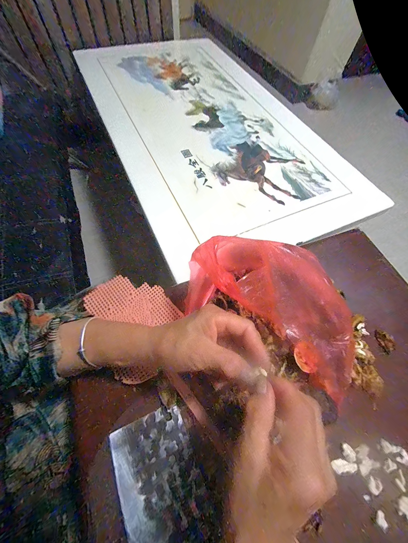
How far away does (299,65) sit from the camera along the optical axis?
4.912 ft

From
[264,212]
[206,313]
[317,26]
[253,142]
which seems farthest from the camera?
[317,26]

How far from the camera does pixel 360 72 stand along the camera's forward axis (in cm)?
145.1

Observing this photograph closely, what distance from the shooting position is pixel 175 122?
0.697m

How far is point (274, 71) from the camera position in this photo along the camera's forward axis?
156.0 cm

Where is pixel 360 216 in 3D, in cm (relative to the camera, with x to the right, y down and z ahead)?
(41.0, -14.5, 55.1)

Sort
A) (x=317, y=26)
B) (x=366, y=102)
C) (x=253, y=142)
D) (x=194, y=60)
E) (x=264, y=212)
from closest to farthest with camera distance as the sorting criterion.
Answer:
(x=264, y=212), (x=253, y=142), (x=194, y=60), (x=317, y=26), (x=366, y=102)

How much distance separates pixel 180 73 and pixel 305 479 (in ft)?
3.829

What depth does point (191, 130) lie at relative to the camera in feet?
2.238

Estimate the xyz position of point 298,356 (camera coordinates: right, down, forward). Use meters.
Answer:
(0.124, 0.112, 0.275)

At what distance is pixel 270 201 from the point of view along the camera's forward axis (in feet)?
1.800

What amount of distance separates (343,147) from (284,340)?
6.189 ft

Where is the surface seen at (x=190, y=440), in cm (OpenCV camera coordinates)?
(-1.7, 21.2, 26.3)

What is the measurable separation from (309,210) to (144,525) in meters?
0.632

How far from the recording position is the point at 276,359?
0.920 feet

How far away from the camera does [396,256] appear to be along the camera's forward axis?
1075 mm

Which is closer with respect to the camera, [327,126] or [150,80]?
[150,80]

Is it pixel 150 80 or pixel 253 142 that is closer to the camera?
pixel 253 142

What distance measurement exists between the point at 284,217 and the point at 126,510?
575mm

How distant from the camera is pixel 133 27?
0.937 m

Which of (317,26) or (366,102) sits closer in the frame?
(317,26)

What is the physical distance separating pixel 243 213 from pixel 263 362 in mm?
410

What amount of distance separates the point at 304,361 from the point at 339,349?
0.053 metres
